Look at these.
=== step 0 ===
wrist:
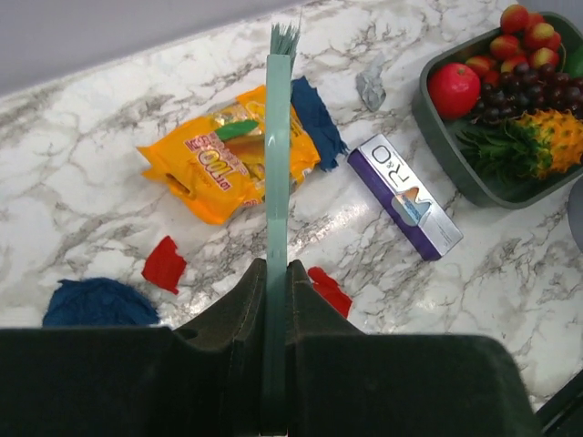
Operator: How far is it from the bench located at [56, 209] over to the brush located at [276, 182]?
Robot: 407 millimeters
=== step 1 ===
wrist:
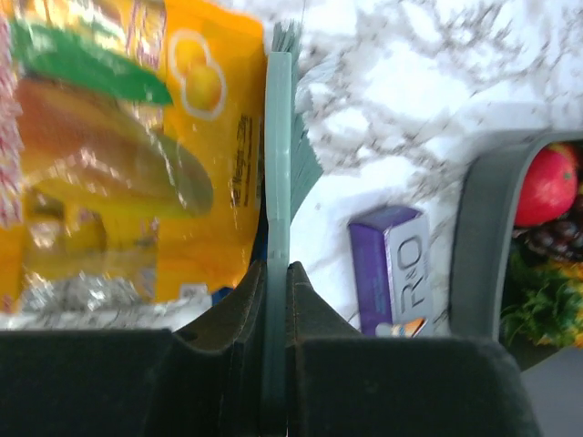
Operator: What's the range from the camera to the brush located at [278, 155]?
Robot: 133 millimeters
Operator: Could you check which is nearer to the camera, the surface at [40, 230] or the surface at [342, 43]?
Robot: the surface at [40, 230]
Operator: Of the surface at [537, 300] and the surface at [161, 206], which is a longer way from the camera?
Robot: the surface at [537, 300]
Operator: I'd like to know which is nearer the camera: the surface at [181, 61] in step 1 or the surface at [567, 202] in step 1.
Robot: the surface at [181, 61] in step 1
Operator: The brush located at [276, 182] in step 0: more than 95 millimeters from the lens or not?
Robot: yes
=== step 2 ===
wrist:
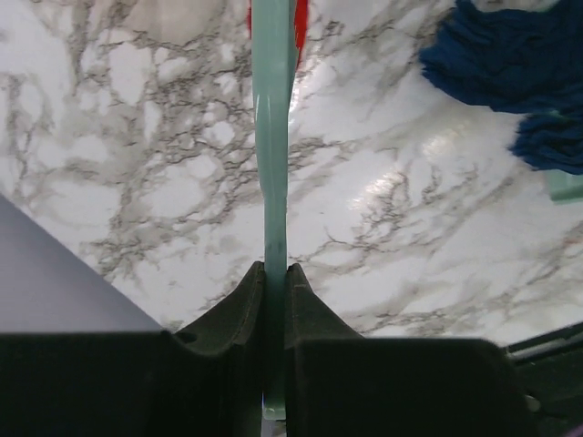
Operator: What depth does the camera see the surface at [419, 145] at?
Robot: 292 millimeters
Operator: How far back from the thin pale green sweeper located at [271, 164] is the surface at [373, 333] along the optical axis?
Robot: 298 millimeters
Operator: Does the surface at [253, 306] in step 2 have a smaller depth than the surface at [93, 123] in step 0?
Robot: yes
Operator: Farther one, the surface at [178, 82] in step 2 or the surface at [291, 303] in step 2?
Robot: the surface at [178, 82] in step 2
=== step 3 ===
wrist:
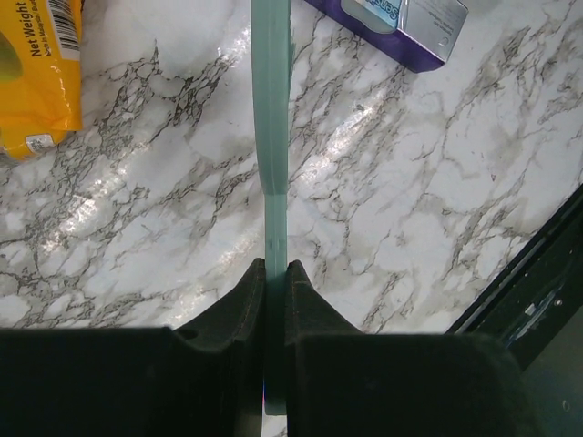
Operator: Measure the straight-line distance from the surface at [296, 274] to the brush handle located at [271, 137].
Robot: 46 millimeters
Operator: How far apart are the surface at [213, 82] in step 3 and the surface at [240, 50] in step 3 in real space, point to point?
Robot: 33 millimeters
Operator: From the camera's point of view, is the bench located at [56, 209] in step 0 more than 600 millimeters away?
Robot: no
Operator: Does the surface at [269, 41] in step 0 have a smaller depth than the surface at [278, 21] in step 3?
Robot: no
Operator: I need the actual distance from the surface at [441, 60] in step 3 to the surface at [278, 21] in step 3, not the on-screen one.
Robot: 245 millimeters
